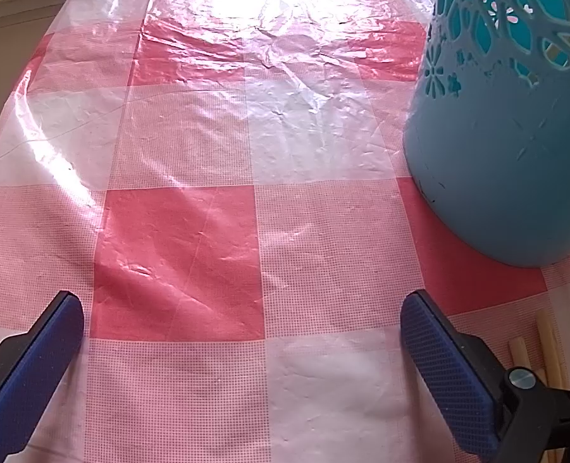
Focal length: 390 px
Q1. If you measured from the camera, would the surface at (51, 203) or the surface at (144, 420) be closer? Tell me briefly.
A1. Pretty sure it's the surface at (144, 420).

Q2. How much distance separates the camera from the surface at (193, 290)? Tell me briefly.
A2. 11.9 centimeters or so.

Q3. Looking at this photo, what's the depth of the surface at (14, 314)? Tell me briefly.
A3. Looks like 10.6 centimeters.

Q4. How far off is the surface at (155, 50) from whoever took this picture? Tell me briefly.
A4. Around 17.1 centimeters.

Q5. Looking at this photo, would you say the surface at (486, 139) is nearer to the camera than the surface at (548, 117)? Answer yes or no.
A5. No.

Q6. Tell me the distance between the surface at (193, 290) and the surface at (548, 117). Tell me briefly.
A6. They're about 11.2 centimeters apart.

